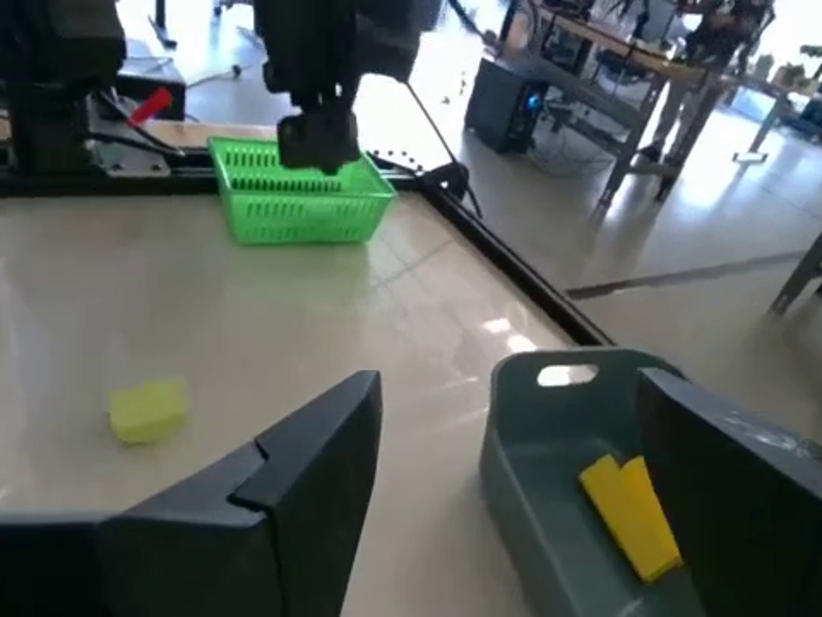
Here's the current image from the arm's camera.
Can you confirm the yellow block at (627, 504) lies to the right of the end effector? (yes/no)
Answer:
Yes
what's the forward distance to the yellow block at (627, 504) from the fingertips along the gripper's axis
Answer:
About 7.1 inches
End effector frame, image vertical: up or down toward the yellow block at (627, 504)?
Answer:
Down
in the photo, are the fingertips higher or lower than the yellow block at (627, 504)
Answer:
Higher
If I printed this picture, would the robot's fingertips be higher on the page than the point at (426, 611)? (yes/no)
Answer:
Yes
